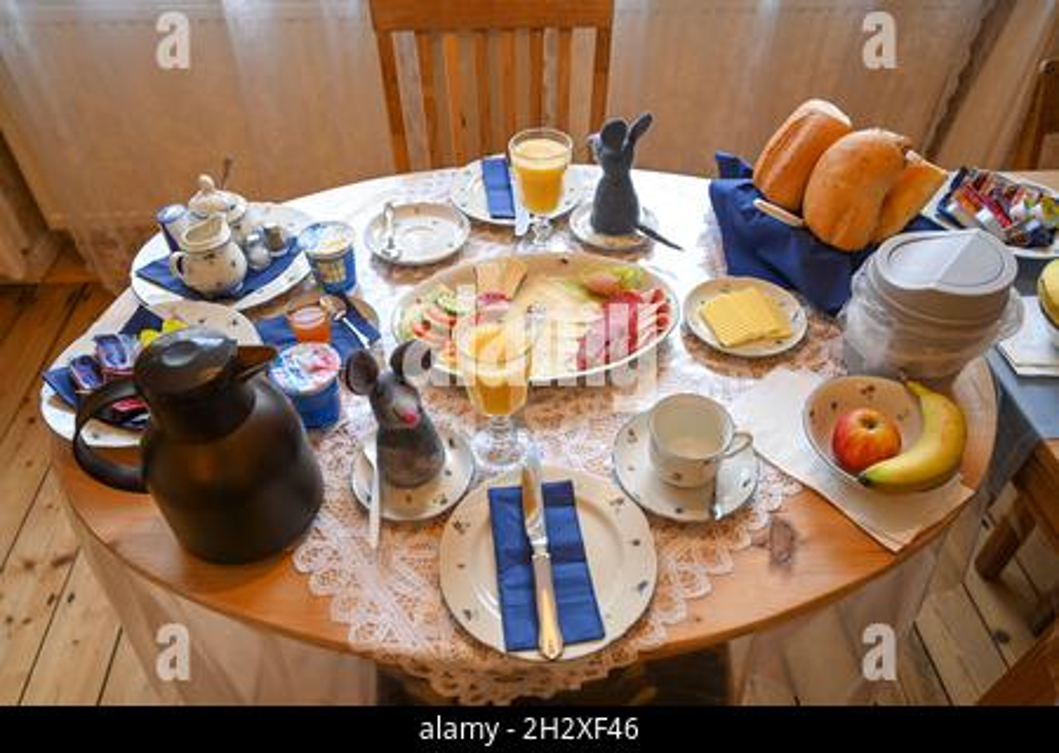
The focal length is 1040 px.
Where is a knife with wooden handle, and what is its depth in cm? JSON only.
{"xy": [540, 558], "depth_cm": 94.5}
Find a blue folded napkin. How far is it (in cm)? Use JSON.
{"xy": [782, 243], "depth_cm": 122.2}
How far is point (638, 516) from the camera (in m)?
0.978
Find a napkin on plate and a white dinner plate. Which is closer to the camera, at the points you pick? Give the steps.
Napkin on plate: at (820, 476), depth ≈ 101.6 cm
White dinner plate: at (88, 347), depth ≈ 112.5 cm
Depths: 101.6 < 112.5
Closer to the camera: napkin on plate
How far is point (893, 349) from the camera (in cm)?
106.1
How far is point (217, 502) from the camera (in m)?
0.894
